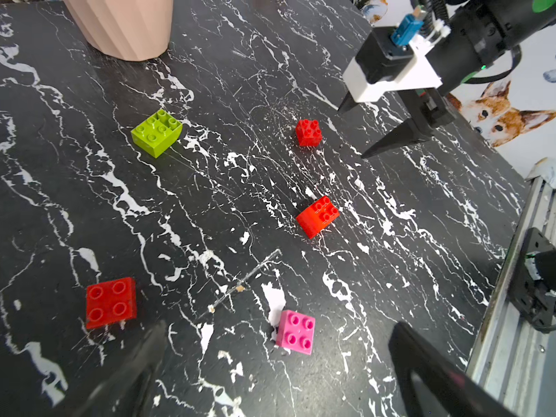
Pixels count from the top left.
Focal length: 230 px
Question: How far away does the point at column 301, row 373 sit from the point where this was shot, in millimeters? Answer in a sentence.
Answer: The range from the camera to the point at column 301, row 373 is 239 millimeters.

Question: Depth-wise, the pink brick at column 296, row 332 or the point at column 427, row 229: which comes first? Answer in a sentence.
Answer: Looking at the pink brick at column 296, row 332 and the point at column 427, row 229, what sits nearer the lens is the pink brick at column 296, row 332.

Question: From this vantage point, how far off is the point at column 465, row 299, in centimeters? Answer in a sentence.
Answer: The estimated depth of the point at column 465, row 299 from the camera is 34.5 centimeters.

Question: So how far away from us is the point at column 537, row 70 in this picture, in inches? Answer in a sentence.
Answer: The camera is separated from the point at column 537, row 70 by 19.6 inches.

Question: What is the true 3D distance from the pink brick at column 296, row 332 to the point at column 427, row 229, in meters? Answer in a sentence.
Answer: The straight-line distance between the pink brick at column 296, row 332 and the point at column 427, row 229 is 0.278 meters.

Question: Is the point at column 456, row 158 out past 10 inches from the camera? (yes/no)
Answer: yes

